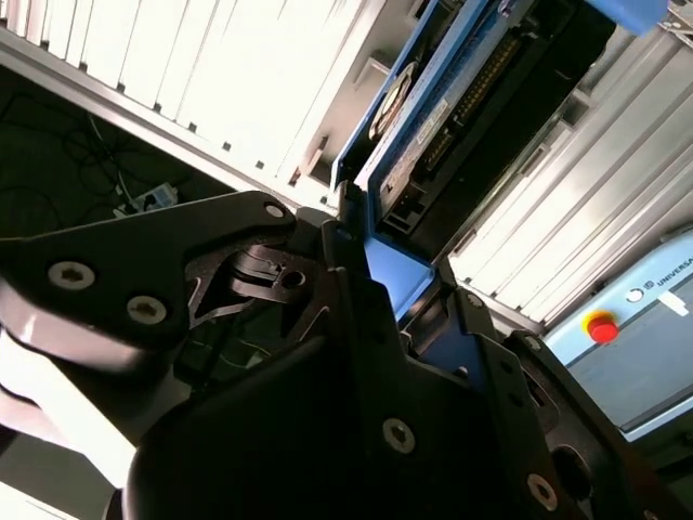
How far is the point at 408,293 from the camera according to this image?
13.5 cm

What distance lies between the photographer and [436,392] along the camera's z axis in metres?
0.09

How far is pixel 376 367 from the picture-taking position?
0.253 ft

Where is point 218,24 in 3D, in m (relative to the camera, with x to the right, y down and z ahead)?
(-0.120, -0.220, 0.400)

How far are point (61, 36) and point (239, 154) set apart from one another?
0.20m

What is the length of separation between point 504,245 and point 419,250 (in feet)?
1.30

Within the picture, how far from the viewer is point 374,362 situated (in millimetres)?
78

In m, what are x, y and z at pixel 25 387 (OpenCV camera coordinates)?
(-0.053, 0.022, 0.070)

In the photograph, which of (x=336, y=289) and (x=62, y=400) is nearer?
(x=62, y=400)

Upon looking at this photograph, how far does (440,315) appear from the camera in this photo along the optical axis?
128mm

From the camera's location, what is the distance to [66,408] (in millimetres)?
67

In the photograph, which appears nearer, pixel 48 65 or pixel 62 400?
pixel 62 400

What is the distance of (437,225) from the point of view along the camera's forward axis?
0.13 meters

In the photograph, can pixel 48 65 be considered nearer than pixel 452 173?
No

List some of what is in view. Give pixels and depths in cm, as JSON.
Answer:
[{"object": "disk", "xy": [433, 108], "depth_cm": 13.0}]

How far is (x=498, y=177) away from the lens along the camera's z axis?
122 millimetres

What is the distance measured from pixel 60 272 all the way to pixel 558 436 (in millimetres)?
113

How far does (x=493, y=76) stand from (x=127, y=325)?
10.5 cm
